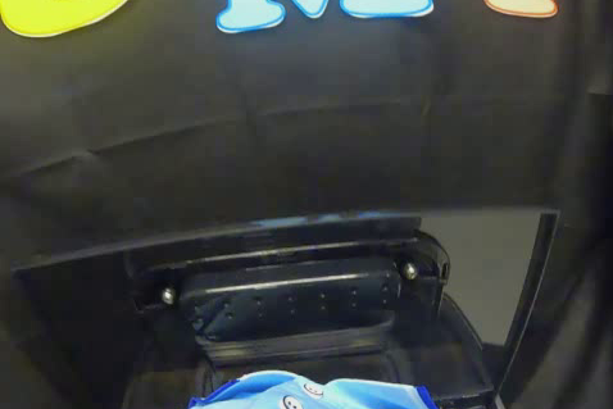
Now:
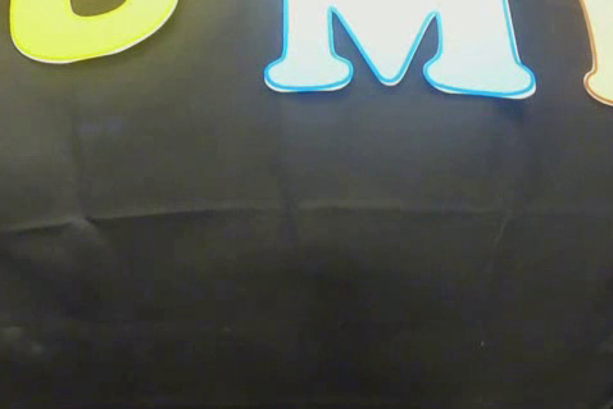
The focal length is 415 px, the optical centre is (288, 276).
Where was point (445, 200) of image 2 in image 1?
[373, 98]
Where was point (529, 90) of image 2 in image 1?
[428, 8]
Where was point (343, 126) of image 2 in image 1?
[284, 52]
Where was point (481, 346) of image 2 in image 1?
hidden
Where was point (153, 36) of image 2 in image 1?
[124, 5]
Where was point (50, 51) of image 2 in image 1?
[39, 28]
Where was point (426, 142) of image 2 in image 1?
[350, 56]
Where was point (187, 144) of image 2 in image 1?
[164, 80]
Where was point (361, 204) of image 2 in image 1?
[306, 108]
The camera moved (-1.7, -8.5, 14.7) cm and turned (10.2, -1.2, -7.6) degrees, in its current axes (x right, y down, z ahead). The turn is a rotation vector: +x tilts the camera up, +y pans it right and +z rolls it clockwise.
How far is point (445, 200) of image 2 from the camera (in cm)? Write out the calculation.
Match in image 1: (373, 98)
Lens distortion: too large to triangulate
Depth ≈ 50.3 cm
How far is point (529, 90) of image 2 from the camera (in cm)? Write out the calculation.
Match in image 1: (428, 8)
Lens distortion: too large to triangulate
Depth ≈ 42.0 cm
